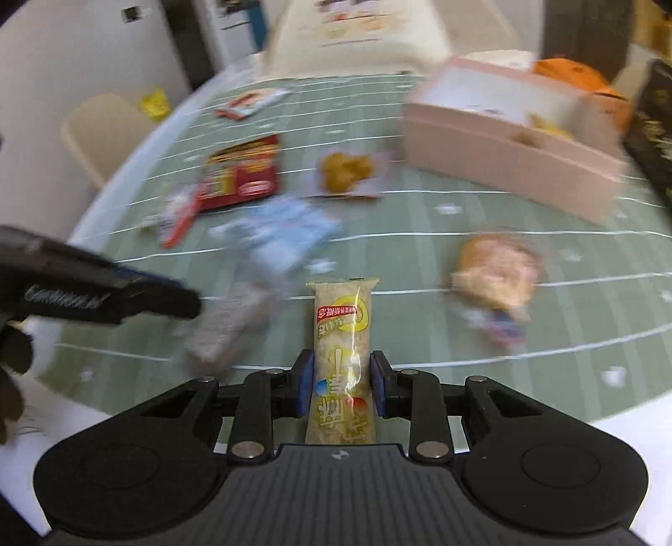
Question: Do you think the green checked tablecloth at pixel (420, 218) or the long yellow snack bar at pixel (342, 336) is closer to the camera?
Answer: long yellow snack bar

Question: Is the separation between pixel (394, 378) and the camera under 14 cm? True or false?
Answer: true

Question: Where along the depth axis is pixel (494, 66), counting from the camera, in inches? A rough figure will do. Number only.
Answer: 11

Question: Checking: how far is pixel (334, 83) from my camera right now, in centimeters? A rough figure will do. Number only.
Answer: 43

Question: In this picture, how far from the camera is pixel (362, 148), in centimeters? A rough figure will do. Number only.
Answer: 30

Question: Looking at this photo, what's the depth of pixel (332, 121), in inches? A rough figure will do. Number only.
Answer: 14

